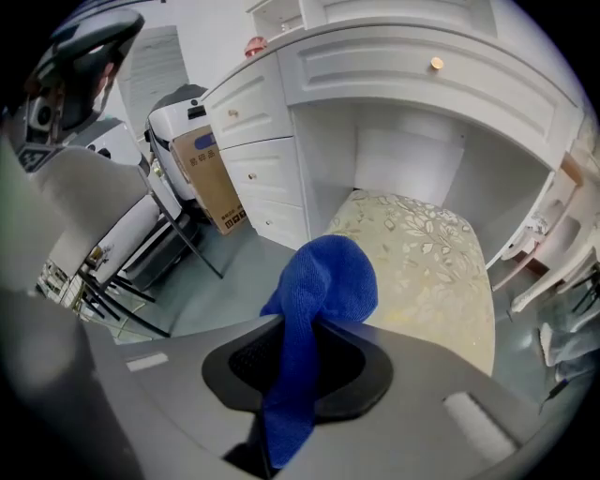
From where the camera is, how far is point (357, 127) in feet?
2.027

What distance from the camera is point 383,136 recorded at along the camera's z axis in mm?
583

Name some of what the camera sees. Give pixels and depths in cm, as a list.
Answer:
- seat (432,262): 12.8 cm
- cloth (322,281): 10.0 cm

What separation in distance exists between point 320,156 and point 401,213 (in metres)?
0.367

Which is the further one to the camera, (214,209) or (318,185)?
(214,209)

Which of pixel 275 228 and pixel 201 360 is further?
pixel 275 228

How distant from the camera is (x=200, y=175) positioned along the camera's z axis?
65.4 centimetres

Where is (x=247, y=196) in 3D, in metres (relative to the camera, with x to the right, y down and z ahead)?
(-0.250, -0.213, 0.604)

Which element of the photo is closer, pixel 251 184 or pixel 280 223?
pixel 251 184

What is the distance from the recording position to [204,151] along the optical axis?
60.8 cm

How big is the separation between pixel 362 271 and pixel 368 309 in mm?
31

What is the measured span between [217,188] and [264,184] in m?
0.490

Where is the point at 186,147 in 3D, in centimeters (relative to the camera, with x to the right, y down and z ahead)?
(-59.5, -49.1, 52.4)

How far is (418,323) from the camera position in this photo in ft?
0.319

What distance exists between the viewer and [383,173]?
0.724 meters

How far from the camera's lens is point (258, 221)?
28.14 inches

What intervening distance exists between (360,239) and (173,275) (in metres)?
1.123

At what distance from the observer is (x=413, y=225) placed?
166 mm
